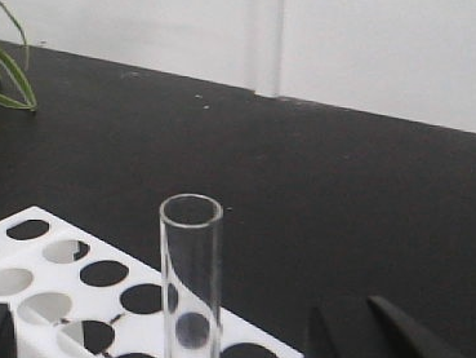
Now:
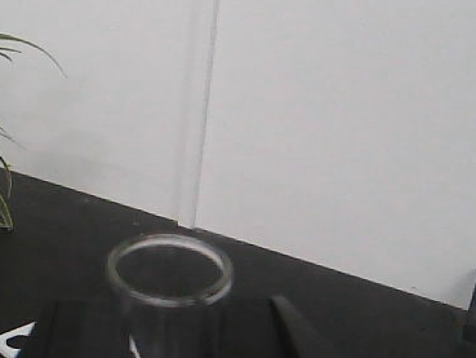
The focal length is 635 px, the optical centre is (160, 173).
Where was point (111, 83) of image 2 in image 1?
out of view
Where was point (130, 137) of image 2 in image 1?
out of view
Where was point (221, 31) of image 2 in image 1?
out of view
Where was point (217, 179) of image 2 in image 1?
[307, 23]
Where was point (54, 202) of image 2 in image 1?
[94, 77]
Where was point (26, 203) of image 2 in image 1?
[57, 81]
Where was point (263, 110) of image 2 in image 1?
out of view
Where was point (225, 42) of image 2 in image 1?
out of view
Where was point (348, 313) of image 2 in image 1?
out of view
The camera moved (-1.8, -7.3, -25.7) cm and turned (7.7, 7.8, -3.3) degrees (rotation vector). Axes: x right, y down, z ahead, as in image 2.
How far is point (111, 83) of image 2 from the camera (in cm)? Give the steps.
In image 1: out of view, so can't triangulate
Depth ≈ 107.9 cm
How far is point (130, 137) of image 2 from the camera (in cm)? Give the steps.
In image 1: out of view, so can't triangulate
Depth ≈ 108.7 cm
